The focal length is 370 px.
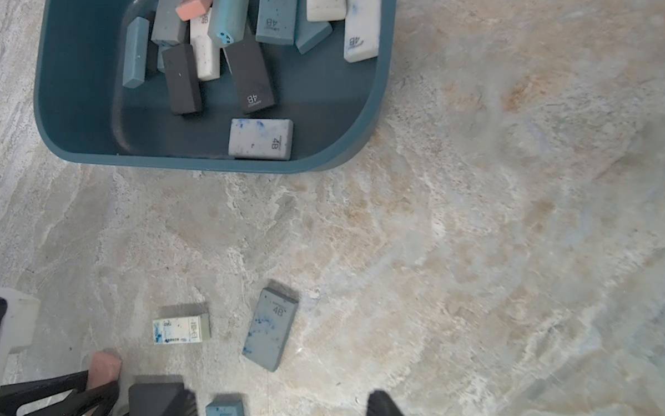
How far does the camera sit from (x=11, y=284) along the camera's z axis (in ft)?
1.036

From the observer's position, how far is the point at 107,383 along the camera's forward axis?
0.267 metres

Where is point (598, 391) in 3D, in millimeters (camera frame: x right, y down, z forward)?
(130, 85, 208)

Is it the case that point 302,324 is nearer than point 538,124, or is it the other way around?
point 538,124

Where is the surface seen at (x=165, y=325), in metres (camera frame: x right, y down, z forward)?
(-0.122, 0.079, 0.259)

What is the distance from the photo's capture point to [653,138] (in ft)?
0.688

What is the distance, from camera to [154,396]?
26.0cm

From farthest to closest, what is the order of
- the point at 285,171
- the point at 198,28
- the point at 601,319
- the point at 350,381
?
the point at 198,28 → the point at 350,381 → the point at 601,319 → the point at 285,171

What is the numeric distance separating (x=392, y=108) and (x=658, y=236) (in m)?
0.145

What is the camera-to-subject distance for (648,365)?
20.4 centimetres

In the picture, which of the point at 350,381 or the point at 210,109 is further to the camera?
the point at 210,109

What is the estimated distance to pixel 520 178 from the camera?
0.729 feet

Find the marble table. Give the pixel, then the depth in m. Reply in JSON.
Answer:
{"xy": [582, 212], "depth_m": 0.215}

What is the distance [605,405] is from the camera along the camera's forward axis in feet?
0.679

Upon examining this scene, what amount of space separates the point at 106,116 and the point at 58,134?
0.170 ft

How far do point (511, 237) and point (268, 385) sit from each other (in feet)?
0.565

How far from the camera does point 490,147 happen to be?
227mm

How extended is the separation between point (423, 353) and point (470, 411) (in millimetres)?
35
